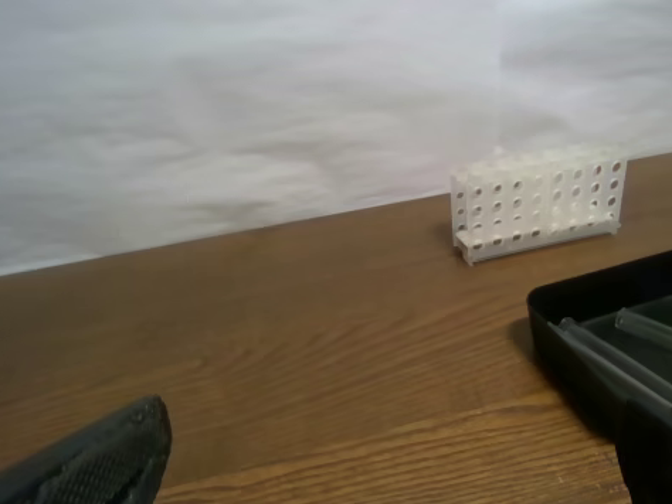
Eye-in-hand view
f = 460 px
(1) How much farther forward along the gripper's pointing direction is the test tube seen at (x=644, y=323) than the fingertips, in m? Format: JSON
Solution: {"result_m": 0.25}
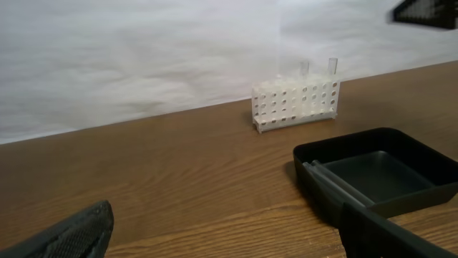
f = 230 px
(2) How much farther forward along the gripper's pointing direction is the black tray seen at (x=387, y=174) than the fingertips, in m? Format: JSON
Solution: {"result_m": 0.22}
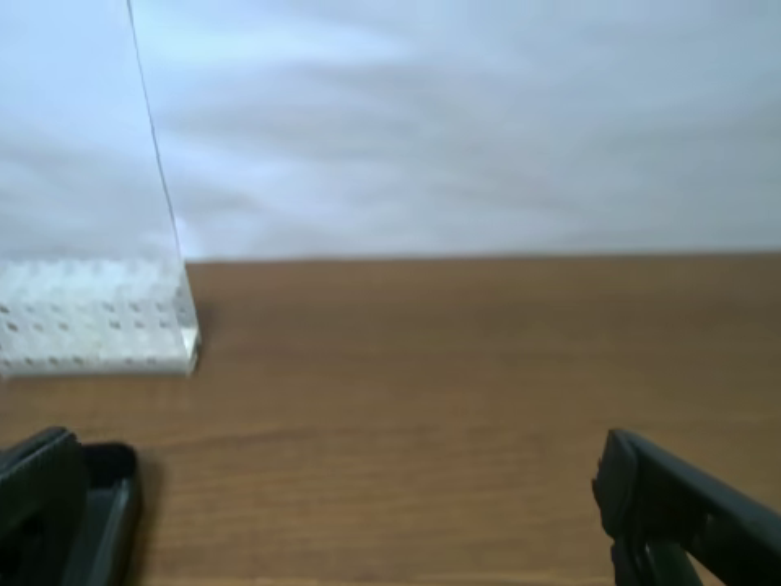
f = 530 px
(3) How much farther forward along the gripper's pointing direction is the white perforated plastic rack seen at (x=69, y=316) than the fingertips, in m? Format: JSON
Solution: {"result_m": 0.31}
